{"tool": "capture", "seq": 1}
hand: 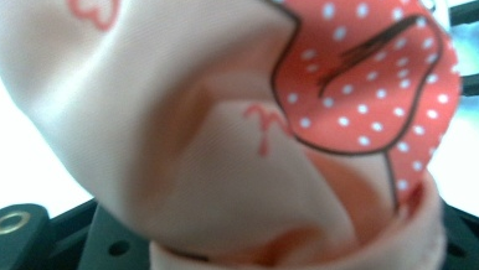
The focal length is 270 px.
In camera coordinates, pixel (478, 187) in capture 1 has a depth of 9.9 inches.
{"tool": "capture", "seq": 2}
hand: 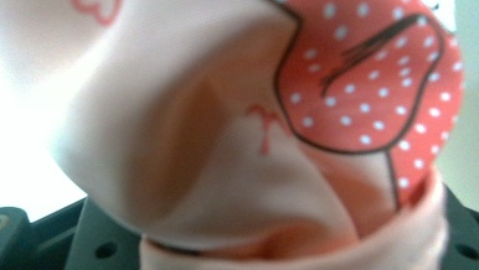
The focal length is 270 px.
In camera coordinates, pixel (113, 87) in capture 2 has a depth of 2.0 inches.
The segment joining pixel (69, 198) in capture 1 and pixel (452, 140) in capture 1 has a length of 14.1 inches.
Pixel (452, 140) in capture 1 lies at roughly 10.4 inches from the camera.
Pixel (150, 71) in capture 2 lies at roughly 2.0 inches from the camera.
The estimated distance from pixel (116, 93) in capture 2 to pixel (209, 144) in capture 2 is 0.8 inches.
